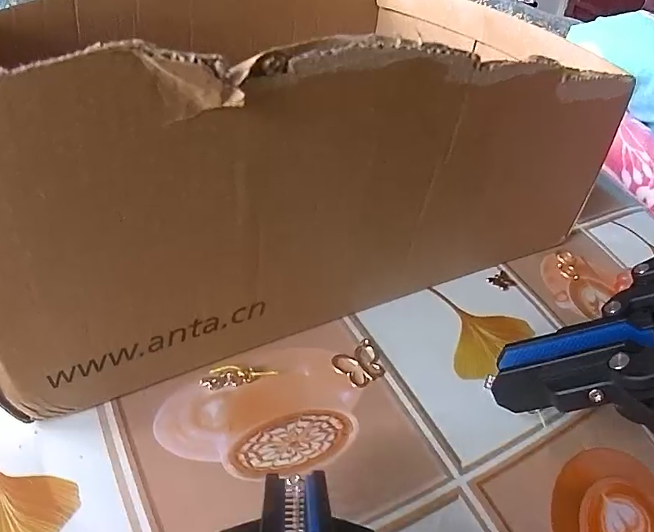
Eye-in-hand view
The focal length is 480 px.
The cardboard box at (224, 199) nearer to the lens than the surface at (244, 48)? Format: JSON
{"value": true}
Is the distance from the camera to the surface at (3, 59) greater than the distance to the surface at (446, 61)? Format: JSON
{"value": true}
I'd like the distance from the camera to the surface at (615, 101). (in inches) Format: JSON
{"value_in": 8.2}
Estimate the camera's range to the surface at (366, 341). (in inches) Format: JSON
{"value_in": 7.5}
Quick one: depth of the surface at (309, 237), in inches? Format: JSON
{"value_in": 6.2}
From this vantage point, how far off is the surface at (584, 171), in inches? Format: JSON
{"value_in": 9.2}
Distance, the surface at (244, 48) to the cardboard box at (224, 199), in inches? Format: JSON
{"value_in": 9.6}
